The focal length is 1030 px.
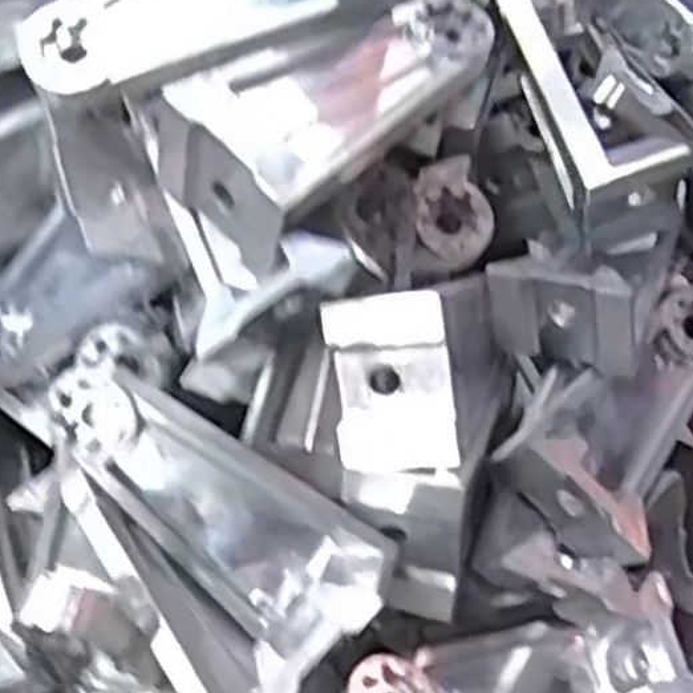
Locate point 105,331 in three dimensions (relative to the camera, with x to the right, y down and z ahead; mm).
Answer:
(-66, -4, 285)

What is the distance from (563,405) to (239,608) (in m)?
0.110

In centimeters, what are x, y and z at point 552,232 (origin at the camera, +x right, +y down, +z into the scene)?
(7.3, -4.0, 35.8)

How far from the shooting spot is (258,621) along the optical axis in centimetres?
27.2

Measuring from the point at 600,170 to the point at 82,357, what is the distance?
0.156m

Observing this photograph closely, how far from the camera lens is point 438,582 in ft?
0.885

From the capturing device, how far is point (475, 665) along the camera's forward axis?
0.289 metres

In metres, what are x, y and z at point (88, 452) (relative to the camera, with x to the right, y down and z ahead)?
(-0.066, 0.027, 0.269)

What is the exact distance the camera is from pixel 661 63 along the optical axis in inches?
15.90

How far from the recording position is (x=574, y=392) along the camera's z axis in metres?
0.304

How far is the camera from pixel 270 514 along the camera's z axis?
0.266m

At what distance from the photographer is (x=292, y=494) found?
0.264 m

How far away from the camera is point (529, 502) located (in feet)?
0.980

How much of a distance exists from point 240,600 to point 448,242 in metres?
0.115

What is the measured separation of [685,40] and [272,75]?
0.692 feet

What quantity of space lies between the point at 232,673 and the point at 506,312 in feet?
0.423

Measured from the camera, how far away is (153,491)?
0.271 meters
